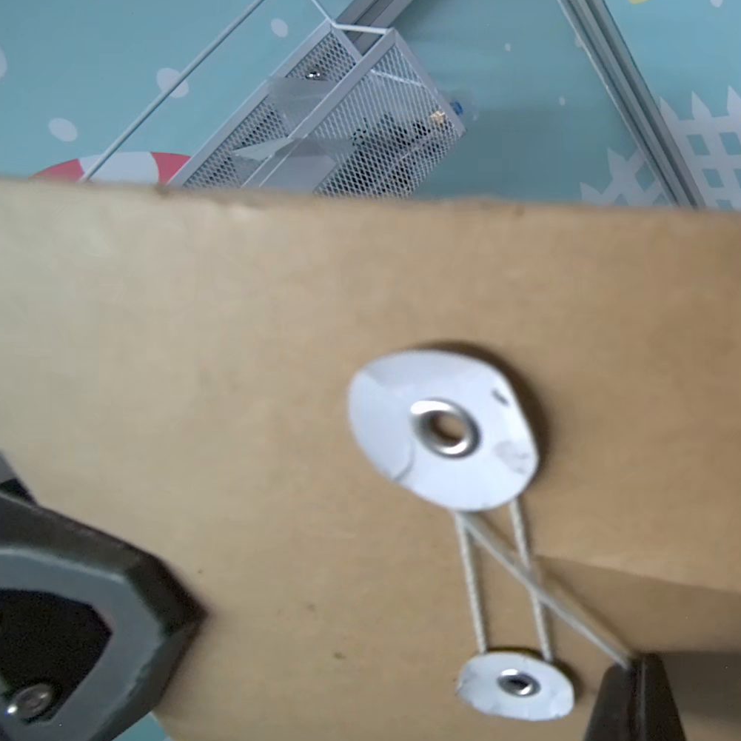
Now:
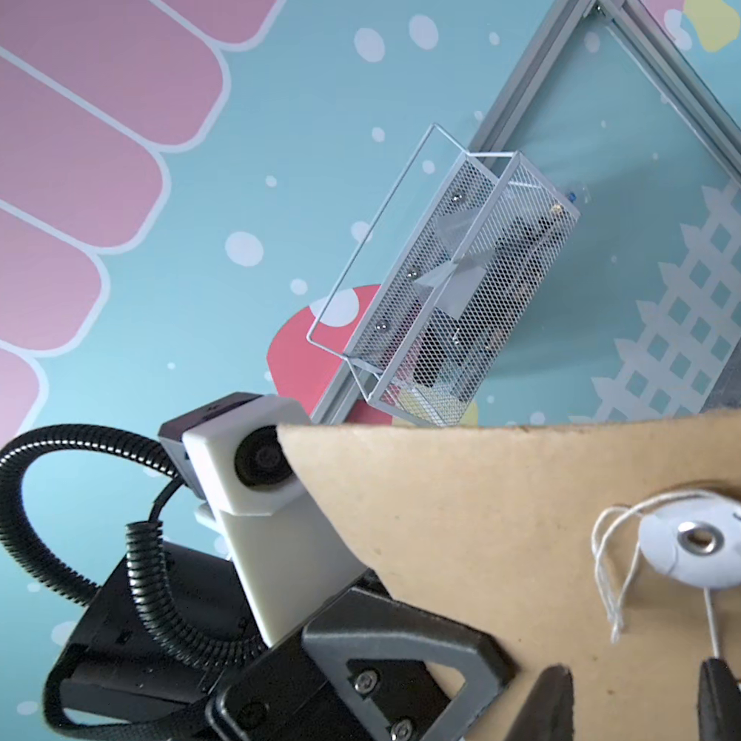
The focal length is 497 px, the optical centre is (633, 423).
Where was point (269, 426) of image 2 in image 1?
moved
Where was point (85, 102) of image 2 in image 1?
out of view
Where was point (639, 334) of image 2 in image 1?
hidden
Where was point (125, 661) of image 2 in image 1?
moved
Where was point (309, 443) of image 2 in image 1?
moved
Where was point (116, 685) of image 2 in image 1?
moved
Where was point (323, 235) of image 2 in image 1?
[112, 70]
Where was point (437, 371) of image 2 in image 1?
hidden
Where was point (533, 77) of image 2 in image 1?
out of view
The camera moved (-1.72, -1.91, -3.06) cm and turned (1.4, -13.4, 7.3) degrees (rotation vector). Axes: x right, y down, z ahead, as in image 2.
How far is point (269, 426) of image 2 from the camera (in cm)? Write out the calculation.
Same point in image 1: it moved, so can't triangulate
Depth ≈ 16.8 cm
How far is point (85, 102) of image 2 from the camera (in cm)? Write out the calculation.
Same point in image 1: out of view, so can't triangulate
Depth ≈ 42.5 cm
